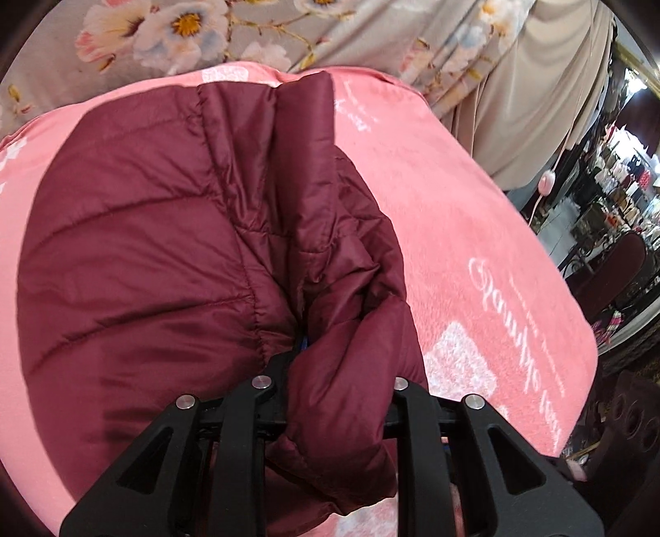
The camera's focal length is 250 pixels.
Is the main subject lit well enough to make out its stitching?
Yes, the light is good enough for the stitched seams to show clearly.
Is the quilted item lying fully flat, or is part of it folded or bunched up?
Part of it is folded and bunched up near the gripper.
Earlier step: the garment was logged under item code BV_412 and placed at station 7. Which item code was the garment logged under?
BV_412
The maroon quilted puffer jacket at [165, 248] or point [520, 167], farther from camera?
Point [520, 167].
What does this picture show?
A black gripper is over a maroon quilted garment lying on a pink cloth, with floral fabric behind it and a cluttered room off to the right.
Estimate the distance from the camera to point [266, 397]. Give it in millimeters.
Roughly 71 millimetres.
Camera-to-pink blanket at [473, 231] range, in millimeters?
Roughly 329 millimetres.
